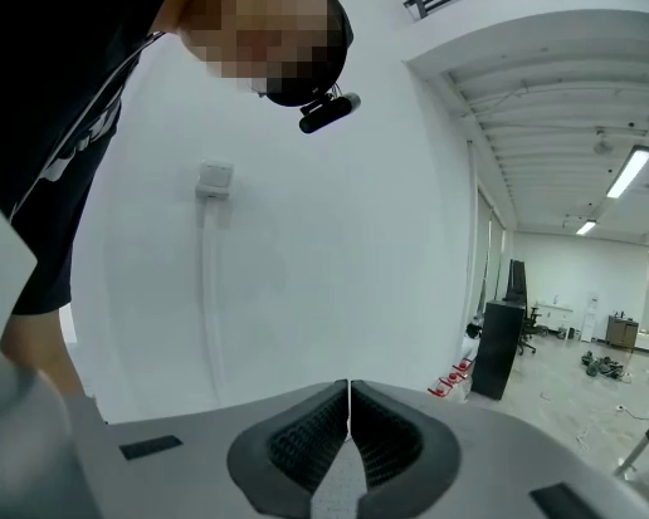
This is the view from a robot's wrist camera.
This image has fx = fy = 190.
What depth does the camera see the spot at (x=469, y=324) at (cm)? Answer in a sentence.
From where the picture was taken, the spot at (x=469, y=324) is about 222.2 centimeters away.
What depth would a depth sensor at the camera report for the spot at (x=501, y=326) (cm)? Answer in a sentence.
The estimated depth of the spot at (x=501, y=326) from the camera is 133.6 centimeters.
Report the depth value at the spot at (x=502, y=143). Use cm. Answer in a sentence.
In this image, the depth of the spot at (x=502, y=143) is roughly 149.8 centimeters.
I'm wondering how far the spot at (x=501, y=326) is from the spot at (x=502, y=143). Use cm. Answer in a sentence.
The spot at (x=502, y=143) and the spot at (x=501, y=326) sit about 205.5 centimeters from each other.
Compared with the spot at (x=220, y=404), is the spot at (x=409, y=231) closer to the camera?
no
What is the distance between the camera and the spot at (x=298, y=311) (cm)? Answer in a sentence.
Seen from the camera, the spot at (x=298, y=311) lies at a depth of 58.9 centimeters.
